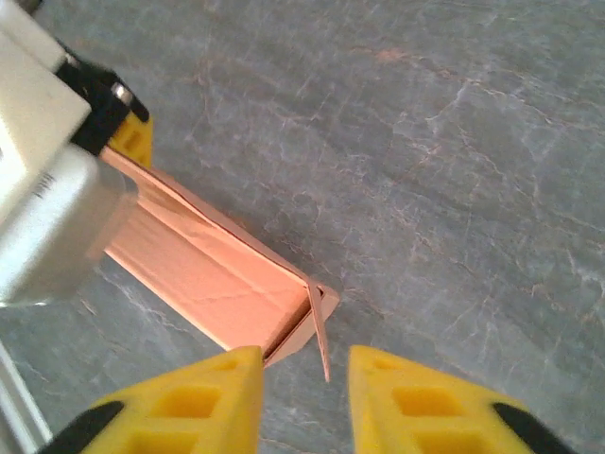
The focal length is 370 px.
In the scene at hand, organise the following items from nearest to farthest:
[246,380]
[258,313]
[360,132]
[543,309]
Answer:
[246,380] < [258,313] < [543,309] < [360,132]

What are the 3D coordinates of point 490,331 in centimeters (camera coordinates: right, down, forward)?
(11.3, 6.6, 22.5)

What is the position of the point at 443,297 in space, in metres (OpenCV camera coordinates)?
(0.087, 0.047, 0.234)

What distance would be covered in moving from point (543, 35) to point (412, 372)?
0.29 m

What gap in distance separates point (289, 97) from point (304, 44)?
0.156ft

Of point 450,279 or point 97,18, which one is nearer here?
point 450,279

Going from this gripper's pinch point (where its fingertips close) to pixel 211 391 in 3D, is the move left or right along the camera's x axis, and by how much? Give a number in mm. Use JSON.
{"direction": "left", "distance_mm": 19}

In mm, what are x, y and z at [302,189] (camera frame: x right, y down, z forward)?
(-3, -24, 264)

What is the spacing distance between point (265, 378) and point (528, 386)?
6.28 inches

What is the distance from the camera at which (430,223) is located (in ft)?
0.81

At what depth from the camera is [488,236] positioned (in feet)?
0.78

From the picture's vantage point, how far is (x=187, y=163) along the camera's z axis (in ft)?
0.93

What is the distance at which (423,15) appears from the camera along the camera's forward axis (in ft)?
0.93

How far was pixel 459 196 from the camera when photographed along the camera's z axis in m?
0.25

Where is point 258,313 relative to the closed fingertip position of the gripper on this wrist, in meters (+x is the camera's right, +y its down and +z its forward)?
(-0.019, 0.000, 0.051)

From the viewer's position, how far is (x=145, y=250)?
15.7 centimetres

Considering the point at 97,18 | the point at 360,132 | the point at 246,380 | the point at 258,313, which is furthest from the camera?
the point at 97,18

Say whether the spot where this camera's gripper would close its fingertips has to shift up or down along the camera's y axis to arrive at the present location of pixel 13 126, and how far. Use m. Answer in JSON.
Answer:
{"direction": "up", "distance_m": 0.055}

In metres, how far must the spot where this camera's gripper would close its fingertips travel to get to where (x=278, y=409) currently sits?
0.16

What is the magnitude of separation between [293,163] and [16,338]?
0.24m

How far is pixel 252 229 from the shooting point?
0.26 metres

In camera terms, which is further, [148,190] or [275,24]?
[275,24]

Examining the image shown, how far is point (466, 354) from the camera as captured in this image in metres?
0.22

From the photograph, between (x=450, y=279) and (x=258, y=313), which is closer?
(x=258, y=313)

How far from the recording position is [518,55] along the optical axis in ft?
0.86
